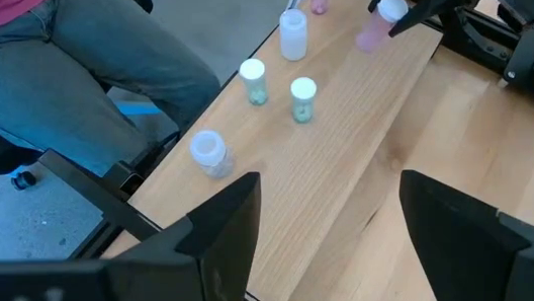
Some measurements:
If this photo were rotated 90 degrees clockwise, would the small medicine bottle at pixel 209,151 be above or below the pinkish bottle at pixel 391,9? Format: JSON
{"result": "above"}
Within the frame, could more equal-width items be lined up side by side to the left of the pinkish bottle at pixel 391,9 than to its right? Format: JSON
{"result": "yes"}
